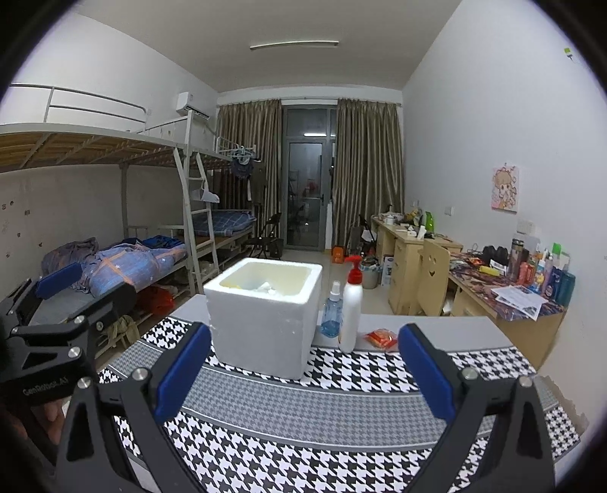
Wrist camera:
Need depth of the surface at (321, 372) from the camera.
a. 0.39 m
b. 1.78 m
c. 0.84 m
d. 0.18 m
a.
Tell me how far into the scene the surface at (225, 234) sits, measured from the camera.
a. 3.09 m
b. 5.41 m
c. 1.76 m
a.
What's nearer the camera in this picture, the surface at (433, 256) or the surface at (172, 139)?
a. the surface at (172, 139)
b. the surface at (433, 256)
b.
